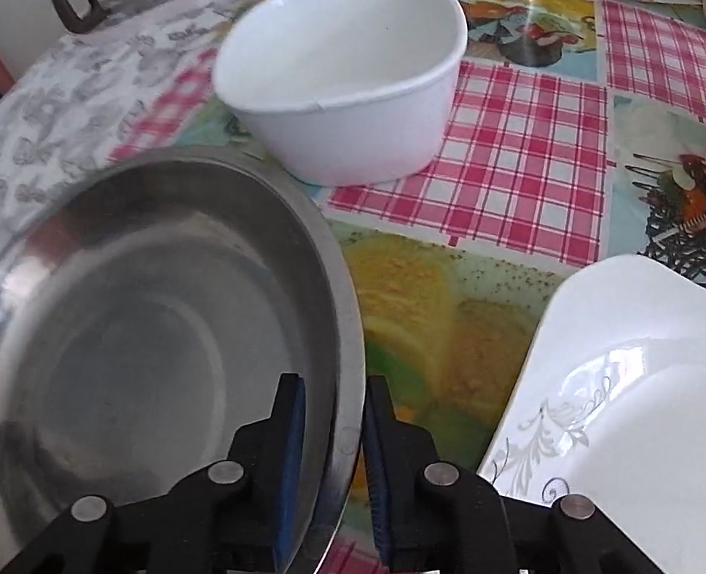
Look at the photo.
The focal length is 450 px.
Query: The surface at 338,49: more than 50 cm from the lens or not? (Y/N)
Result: N
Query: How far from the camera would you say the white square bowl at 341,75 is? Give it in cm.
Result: 23.6 cm
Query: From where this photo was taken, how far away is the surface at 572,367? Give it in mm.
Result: 125 mm
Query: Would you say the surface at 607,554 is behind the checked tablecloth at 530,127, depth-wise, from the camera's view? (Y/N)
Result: N
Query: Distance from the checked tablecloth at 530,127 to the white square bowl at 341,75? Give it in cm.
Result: 10.9 cm
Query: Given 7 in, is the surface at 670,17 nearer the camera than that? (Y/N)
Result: N
